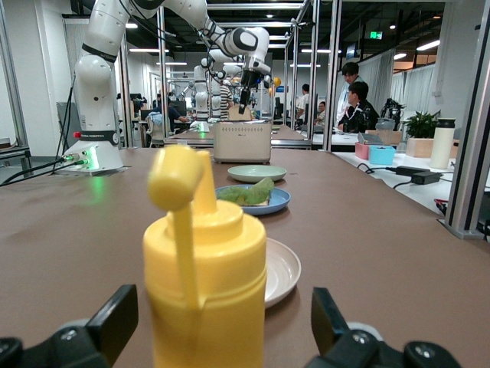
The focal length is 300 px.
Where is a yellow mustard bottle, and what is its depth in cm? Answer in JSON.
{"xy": [204, 251], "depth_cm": 12.6}
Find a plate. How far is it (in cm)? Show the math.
Position in the image: (247, 172)
Edge pixels: (229, 174), (285, 174)
Size in pixels = 285 - 229 = 56 px
Actual size ≈ 18.0 cm
Depth = focal length × actual size / size in pixels = 300 × 18.0 / 56 = 96.4 cm
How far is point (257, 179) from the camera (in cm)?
92.1
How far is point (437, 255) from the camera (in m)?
0.478
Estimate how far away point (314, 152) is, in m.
1.660
